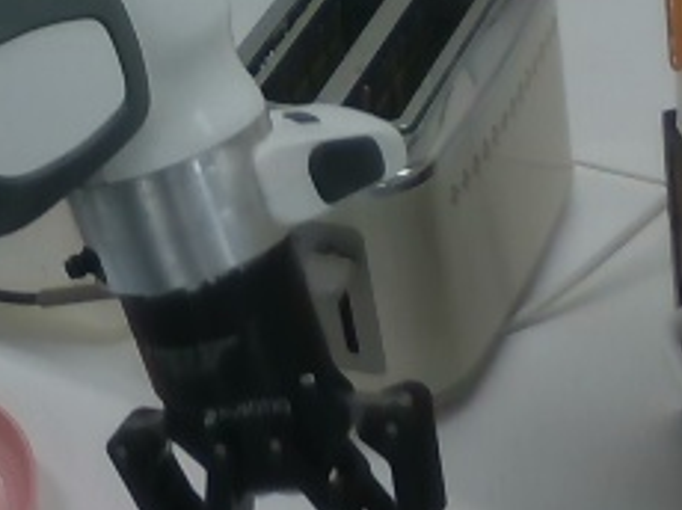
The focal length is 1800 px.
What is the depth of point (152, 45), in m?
0.658
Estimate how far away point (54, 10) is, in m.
0.620
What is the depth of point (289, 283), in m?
0.701
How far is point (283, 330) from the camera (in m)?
0.696
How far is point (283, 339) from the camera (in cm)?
69.6
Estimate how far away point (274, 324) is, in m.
0.693
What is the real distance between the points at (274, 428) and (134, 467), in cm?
7.2
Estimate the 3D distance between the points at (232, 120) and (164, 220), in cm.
4.6
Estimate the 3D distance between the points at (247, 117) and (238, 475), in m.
0.158
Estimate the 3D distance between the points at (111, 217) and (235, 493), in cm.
14.6
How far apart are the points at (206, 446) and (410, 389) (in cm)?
8.6
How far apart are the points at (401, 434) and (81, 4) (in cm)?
21.6
